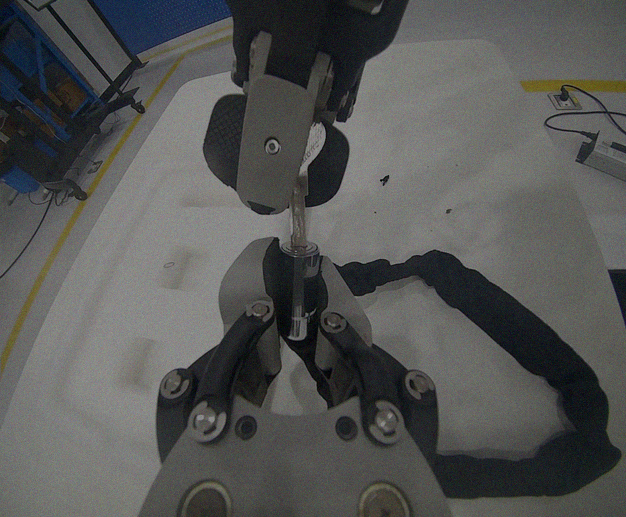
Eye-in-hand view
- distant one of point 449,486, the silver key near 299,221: point 449,486
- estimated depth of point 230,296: 9.8 centimeters
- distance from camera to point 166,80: 213.4 centimeters
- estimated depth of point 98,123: 183.5 centimeters
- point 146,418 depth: 16.7 centimeters
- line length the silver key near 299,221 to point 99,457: 22.6 centimeters
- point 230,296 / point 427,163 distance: 27.0 centimeters
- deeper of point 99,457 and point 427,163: point 427,163
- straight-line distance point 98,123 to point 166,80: 77.3 centimeters
